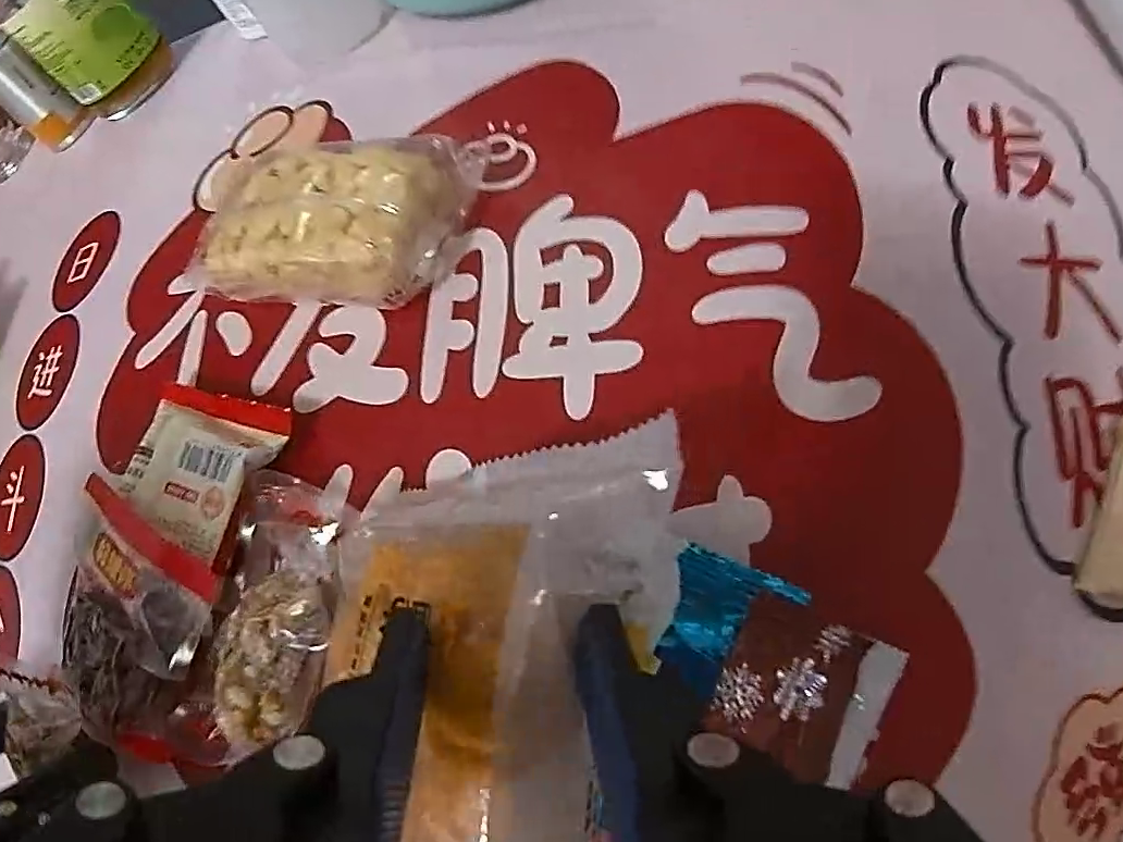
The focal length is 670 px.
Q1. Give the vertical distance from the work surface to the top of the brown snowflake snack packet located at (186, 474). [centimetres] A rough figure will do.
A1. Its top is 2cm up.

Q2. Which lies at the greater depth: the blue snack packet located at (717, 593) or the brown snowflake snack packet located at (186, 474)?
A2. The more distant is the brown snowflake snack packet.

